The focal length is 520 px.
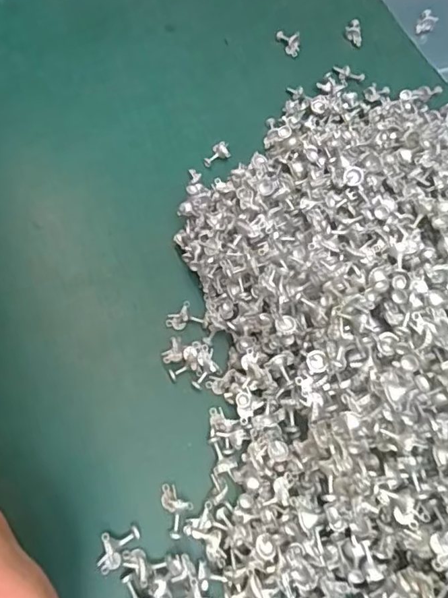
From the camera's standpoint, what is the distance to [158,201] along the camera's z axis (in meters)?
0.288

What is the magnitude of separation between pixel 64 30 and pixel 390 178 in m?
0.231

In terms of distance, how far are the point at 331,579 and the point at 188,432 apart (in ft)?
0.260

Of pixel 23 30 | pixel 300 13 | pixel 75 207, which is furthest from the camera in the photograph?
pixel 300 13

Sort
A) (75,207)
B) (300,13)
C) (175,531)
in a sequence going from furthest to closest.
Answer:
(300,13) > (75,207) > (175,531)

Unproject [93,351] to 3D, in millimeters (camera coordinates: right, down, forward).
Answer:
(-66, 24, 254)

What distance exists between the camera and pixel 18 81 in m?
0.300

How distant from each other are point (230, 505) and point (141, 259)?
0.405 feet

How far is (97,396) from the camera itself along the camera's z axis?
0.811 feet

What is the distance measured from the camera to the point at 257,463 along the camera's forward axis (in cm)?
23.8

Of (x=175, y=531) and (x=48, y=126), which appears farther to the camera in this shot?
(x=48, y=126)

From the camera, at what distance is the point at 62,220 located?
27.6 centimetres

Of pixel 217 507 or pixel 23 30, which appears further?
pixel 23 30

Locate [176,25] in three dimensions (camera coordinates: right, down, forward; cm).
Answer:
(-3.4, -19.2, 33.5)

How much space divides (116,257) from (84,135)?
0.082 meters

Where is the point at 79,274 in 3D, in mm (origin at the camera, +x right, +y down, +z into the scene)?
(-78, -15, 267)

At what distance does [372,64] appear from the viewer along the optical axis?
0.341 metres

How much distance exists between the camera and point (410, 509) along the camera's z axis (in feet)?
0.706

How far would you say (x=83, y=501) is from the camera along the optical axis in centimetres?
23.2

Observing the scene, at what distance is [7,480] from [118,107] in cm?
21.3

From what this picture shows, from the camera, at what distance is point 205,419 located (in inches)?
10.01

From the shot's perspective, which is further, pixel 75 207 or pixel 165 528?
pixel 75 207

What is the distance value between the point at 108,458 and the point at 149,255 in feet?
0.332
